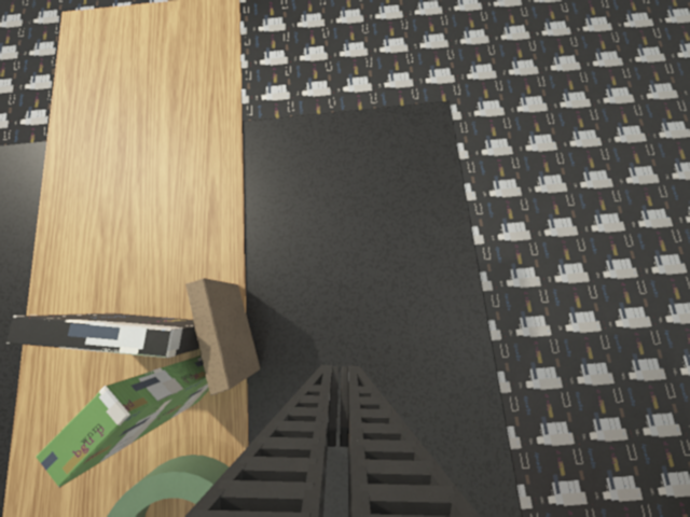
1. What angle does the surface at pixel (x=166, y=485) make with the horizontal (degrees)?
0°
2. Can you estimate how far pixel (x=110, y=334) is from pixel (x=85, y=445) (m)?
0.066 m
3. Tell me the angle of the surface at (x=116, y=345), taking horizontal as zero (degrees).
0°
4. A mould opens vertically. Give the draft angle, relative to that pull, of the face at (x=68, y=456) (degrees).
90°
